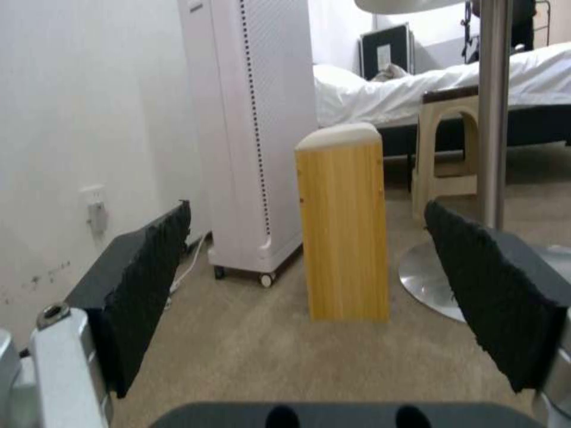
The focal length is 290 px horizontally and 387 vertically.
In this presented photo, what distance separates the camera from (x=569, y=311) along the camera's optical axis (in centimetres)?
7.0

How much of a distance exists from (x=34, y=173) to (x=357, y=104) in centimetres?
187.7

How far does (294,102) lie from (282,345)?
76.8 centimetres

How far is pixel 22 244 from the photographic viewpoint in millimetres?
908

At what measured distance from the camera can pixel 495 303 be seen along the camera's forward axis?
86 millimetres

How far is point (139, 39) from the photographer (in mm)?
1284

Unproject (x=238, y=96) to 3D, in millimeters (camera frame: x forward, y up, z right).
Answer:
(995, 301, -165)

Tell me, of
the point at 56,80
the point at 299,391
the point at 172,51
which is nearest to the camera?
the point at 299,391

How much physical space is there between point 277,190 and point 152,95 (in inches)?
28.35

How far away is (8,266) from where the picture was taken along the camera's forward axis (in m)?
0.88

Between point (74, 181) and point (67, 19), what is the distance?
17.19 inches

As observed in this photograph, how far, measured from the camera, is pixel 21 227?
0.91 metres

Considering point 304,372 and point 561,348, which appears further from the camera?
point 304,372

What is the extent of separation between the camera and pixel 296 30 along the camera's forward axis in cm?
124.7

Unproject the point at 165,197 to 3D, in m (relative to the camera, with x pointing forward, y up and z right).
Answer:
(1.403, 0.057, -0.587)

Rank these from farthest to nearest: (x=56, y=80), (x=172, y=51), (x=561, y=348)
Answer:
1. (x=172, y=51)
2. (x=56, y=80)
3. (x=561, y=348)

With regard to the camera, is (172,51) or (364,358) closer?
(364,358)

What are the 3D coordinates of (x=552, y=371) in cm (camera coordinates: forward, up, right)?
(7.1, -3.0, 6.6)

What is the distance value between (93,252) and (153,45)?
759mm

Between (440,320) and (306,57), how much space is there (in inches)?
38.97

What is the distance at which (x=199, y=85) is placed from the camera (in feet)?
3.52

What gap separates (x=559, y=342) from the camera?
0.07 metres
